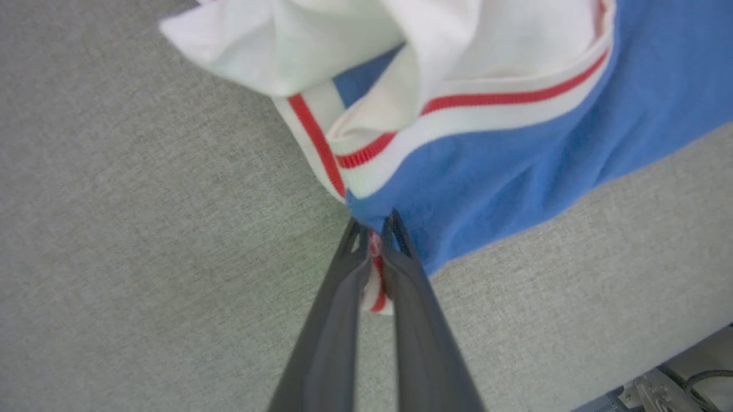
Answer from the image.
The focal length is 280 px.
Measured from the camera, the point at (x=620, y=318) is 136 mm away.
Between the point at (x=634, y=40) and the point at (x=118, y=353), the one that lies farther from the camera is the point at (x=118, y=353).
The 3D distance between the point at (x=167, y=236) and the point at (x=118, y=353) comes to 74 mm.
Measured from the camera, the point at (x=167, y=236) is 120 mm away.
